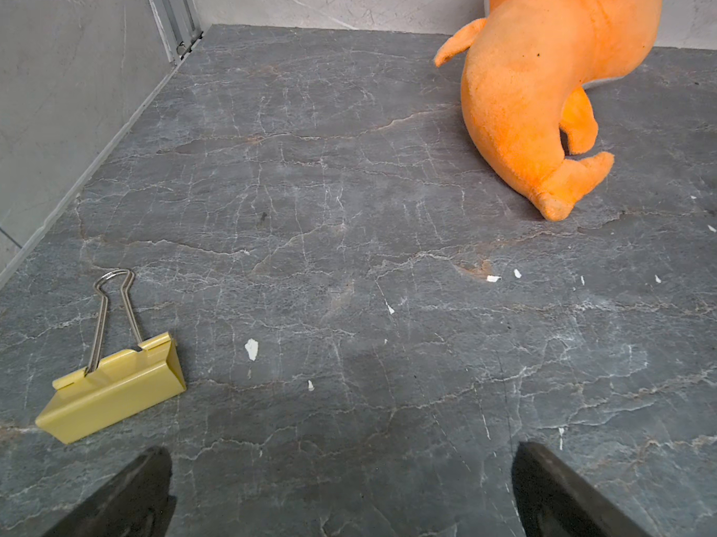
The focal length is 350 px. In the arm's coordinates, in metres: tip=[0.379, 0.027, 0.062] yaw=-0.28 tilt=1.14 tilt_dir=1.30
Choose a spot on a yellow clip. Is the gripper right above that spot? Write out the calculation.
Yellow clip: pixel (115, 392)
Spot straight below the gripper: (347, 502)
Gap right in the picture ≈ -0.096 m
Gap up in the picture ≈ 0.036 m
Picture right, in the arm's axes = (cos(yaw), sin(yaw)) = (cos(-0.28), sin(-0.28)) = (0.961, -0.276)
Picture up, in the arm's axes = (-sin(yaw), cos(yaw)) = (0.276, 0.961)
Move = gap right × picture right + gap up × picture up = -0.096 × (0.961, -0.276) + 0.036 × (0.276, 0.961) = (-0.082, 0.061) m
Goal = tip + move = (0.379, 0.027) + (-0.082, 0.061) = (0.297, 0.088) m
Distance to move = √((-0.082)² + 0.061²) = 0.102 m
Lined up (within 0.02 m)? 0.102 ≥ 0.02, so no
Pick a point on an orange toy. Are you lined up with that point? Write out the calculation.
Orange toy: pixel (542, 94)
Spot straight below the gripper: (347, 502)
Gap right in the picture ≈ 0.119 m
Gap up in the picture ≈ 0.185 m
Picture right, in the arm's axes = (cos(yaw), sin(yaw)) = (cos(-0.28), sin(-0.28)) = (0.961, -0.276)
Picture up, in the arm's axes = (-sin(yaw), cos(yaw)) = (0.276, 0.961)
Move = gap right × picture right + gap up × picture up = 0.119 × (0.961, -0.276) + 0.185 × (0.276, 0.961) = (0.165, 0.145) m
Goal = tip + move = (0.379, 0.027) + (0.165, 0.145) = (0.544, 0.172) m
Distance to move = √(0.165² + 0.145²) = 0.220 m
Lined up (within 0.02 m)? 0.220 ≥ 0.02, so no
